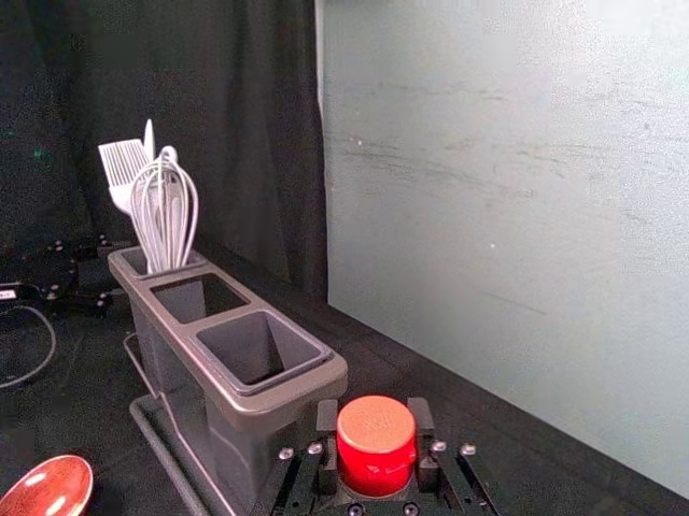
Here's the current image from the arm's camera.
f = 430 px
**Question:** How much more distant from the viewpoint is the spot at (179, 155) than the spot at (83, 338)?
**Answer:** ~358 millimeters

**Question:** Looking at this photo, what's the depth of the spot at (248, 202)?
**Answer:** ~967 millimeters

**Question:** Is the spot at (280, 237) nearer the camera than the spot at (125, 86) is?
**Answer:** no

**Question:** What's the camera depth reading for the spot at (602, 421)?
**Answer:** ~659 millimeters

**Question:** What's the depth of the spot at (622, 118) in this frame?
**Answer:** ~538 millimeters

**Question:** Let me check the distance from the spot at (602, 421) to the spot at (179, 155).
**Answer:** ~900 millimeters

